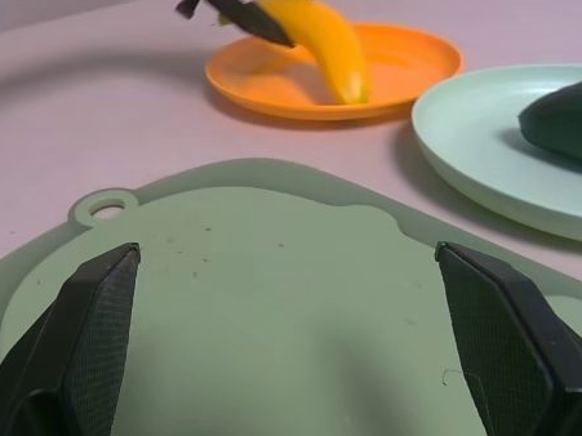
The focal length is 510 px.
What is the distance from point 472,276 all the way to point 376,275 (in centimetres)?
11.8

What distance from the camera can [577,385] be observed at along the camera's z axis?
0.260ft

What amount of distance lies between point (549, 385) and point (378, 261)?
0.155 meters

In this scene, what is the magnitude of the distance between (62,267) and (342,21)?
0.269 metres

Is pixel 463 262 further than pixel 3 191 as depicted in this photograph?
No

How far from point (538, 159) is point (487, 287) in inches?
8.77

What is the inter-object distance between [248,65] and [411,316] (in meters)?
0.307

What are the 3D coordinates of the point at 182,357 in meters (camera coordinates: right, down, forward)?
(-0.042, 0.054, 0.192)

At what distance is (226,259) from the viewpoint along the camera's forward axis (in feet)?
0.787

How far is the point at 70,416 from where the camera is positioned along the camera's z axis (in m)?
0.077

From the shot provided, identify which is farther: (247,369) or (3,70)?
(3,70)

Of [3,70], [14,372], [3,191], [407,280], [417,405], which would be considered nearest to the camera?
[14,372]

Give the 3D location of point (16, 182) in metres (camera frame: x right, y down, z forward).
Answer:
(-0.174, -0.023, 0.307)

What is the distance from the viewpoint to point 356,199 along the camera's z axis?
0.280 metres

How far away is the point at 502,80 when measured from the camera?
37.7cm

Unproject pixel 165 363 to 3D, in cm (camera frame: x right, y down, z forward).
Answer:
(-4.8, 5.6, 19.0)

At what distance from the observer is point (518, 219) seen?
0.249m

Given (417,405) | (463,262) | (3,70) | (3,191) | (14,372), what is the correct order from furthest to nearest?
(3,70)
(3,191)
(417,405)
(463,262)
(14,372)

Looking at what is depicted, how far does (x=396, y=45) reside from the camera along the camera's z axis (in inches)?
18.02

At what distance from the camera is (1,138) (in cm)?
35.9

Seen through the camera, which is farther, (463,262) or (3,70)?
(3,70)

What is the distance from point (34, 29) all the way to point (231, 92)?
382mm

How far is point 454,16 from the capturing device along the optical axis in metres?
0.553
